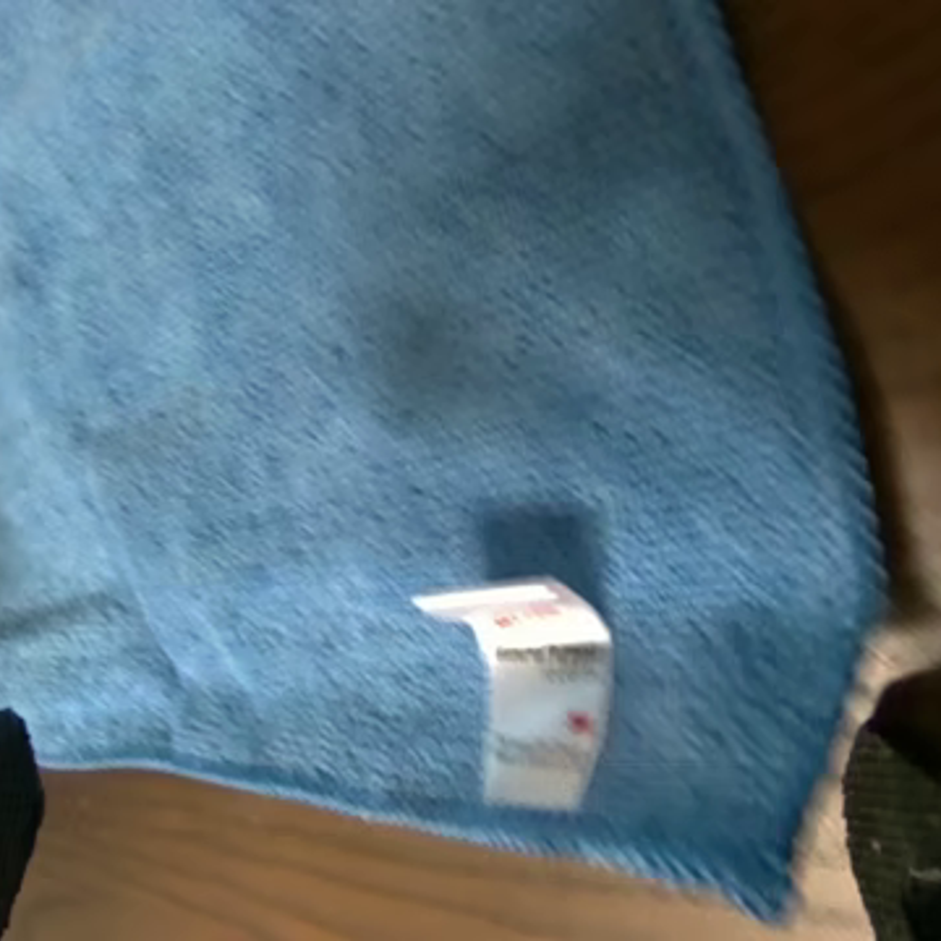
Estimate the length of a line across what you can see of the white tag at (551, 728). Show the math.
Actual size: about 3.0 cm
Edge pixels: (501, 587), (579, 806)
Apparent size = sqrt((579 - 501)^2 + (806 - 587)^2) = 232 px
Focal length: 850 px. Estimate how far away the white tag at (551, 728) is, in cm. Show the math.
Depth = focal length * actual size / apparent size = 850 * 3.0 / 232 = 11.0 cm
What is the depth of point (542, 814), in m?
0.114
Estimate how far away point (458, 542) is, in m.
0.120
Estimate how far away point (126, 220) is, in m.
0.153
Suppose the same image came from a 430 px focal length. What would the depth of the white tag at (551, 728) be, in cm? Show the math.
Depth = focal length * actual size / apparent size = 430 * 3.0 / 232 = 5.6 cm
